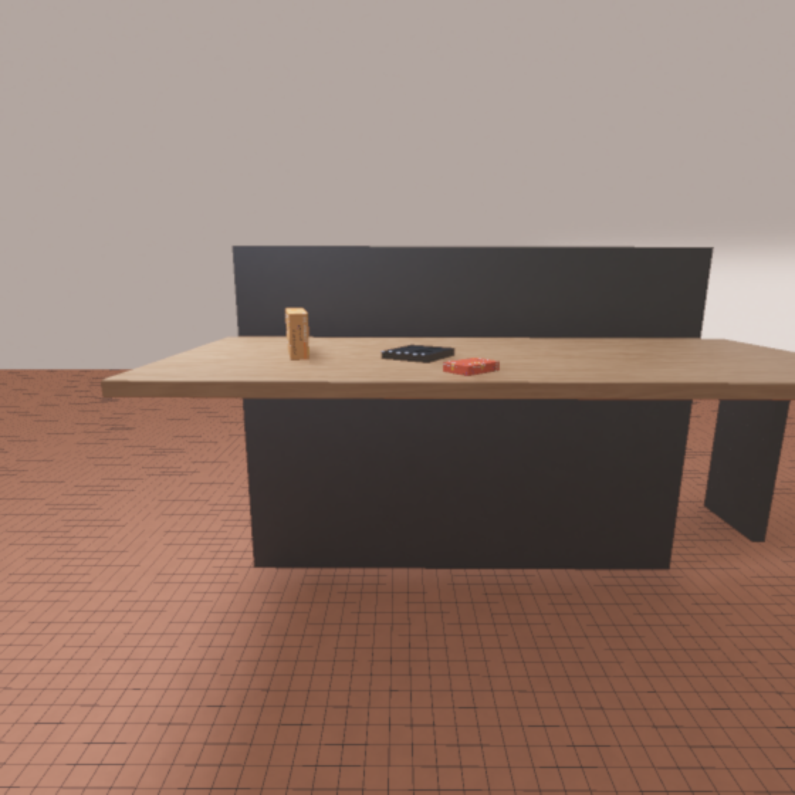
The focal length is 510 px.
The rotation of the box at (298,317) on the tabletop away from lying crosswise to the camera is 76 deg.
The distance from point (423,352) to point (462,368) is 169 mm.
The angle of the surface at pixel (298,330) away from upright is 0 deg.
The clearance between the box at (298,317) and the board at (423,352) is 150 mm.
